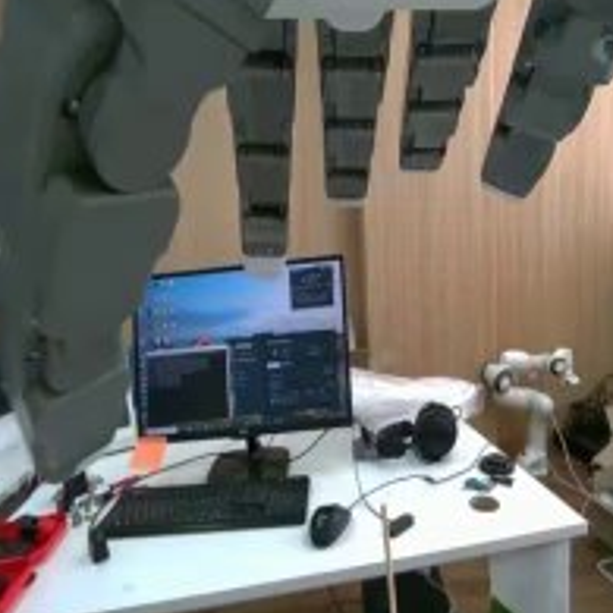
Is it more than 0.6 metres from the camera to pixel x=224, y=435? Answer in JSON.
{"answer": true}
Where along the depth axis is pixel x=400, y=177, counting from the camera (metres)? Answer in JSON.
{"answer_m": 2.67}
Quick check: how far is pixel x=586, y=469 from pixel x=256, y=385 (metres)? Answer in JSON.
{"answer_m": 2.57}
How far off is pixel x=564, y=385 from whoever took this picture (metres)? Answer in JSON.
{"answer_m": 2.86}
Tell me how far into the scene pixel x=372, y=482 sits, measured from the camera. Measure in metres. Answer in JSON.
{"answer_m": 0.98}
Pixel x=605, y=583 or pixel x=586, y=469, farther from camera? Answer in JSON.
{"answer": "pixel x=586, y=469"}
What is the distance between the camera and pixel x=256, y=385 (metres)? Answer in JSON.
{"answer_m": 1.08}
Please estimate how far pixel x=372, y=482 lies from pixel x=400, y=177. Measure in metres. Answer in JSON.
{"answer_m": 1.97}
